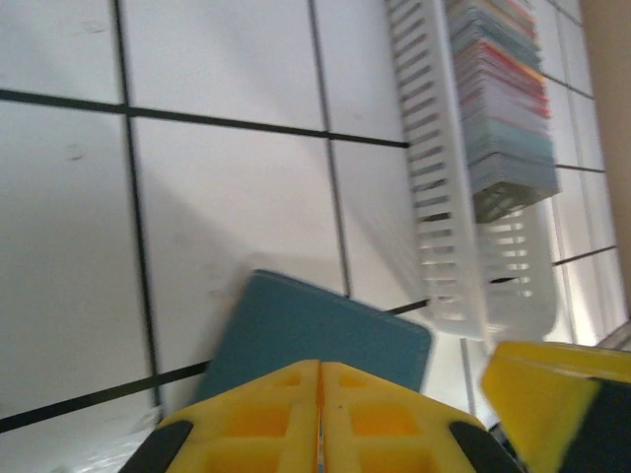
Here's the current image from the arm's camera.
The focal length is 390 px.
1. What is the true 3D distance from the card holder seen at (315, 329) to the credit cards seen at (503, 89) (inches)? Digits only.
6.8
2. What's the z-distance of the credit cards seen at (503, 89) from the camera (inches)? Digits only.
8.6
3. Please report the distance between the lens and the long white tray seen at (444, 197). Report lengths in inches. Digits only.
8.8
